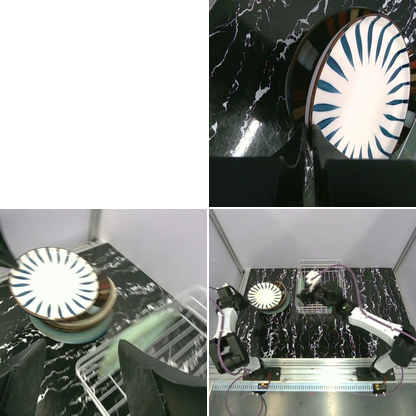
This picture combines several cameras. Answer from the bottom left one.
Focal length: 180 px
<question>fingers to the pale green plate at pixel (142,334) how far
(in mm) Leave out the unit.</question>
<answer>165</answer>
